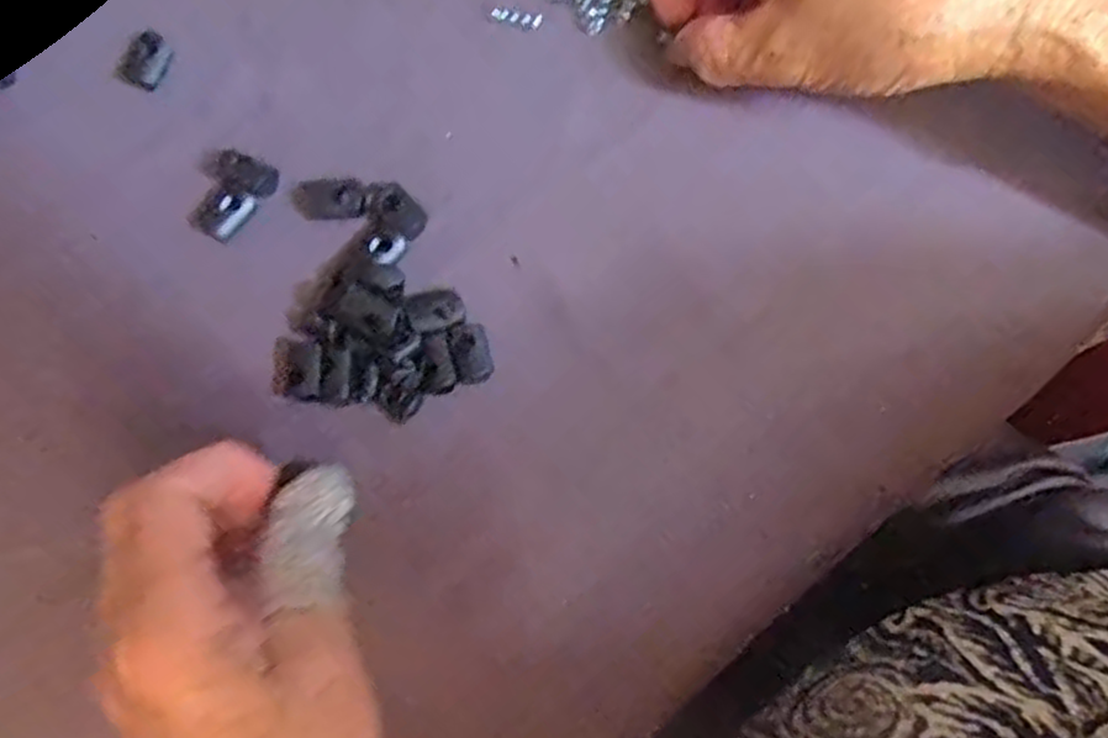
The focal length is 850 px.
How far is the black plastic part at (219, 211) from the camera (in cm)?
31.6
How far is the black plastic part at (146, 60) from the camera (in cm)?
32.8
